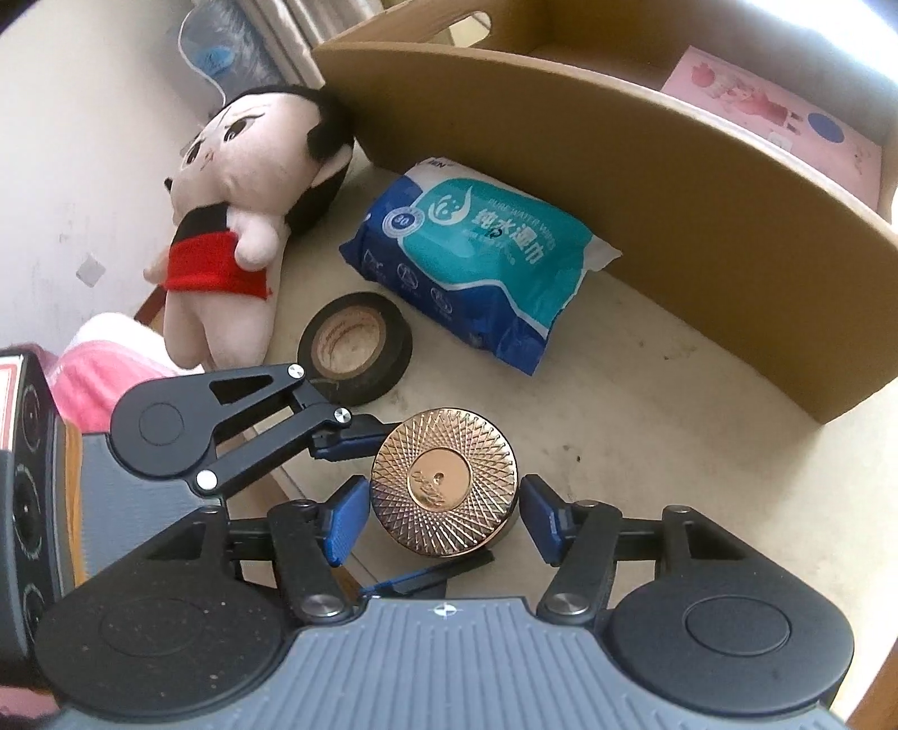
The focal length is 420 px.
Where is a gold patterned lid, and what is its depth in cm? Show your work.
Location: (444, 475)
Opposite edges: (444, 408), (444, 556)
Span in pixels = 556 - 408 = 148 px
Actual span ≈ 4.8 cm
Depth = focal length × actual span / span in pixels = 420 × 4.8 / 148 = 13.6 cm
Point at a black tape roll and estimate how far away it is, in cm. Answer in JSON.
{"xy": [353, 353], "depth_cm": 21.2}
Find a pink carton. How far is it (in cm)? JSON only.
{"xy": [702, 80], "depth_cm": 21.3}
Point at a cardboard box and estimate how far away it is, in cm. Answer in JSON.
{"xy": [731, 232], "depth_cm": 12.6}
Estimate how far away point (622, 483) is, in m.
0.163
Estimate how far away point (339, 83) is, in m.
0.211
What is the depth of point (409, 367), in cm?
21.0
